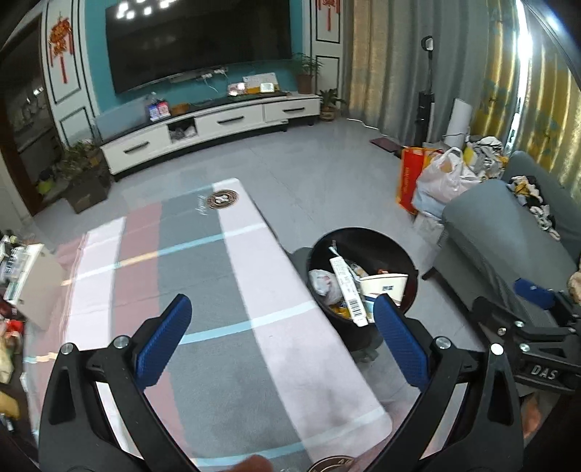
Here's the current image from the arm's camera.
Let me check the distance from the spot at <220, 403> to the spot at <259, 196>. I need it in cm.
112.8 centimetres
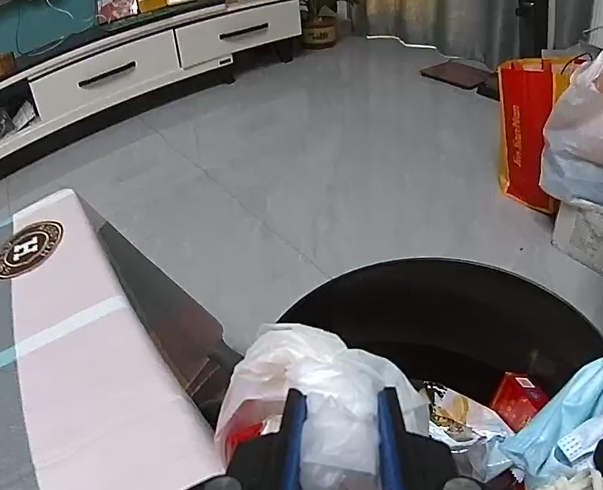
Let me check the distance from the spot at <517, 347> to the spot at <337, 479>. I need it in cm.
24.1 centimetres
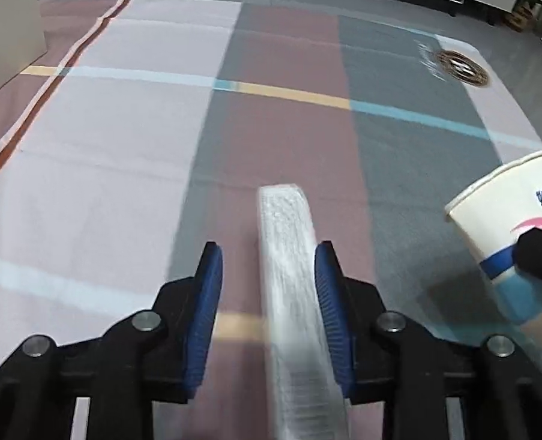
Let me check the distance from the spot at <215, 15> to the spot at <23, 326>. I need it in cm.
37.9 centimetres
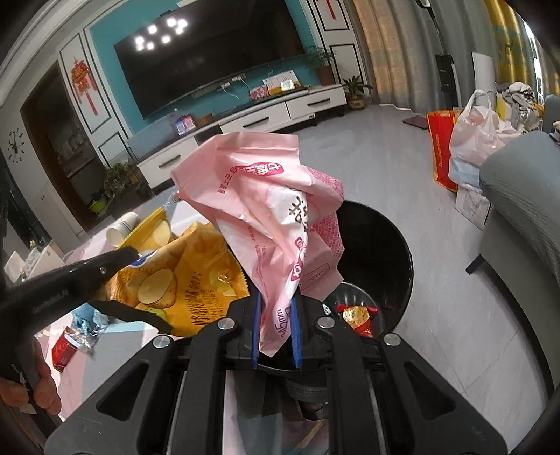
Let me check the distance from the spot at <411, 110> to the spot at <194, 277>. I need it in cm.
235.6 centimetres
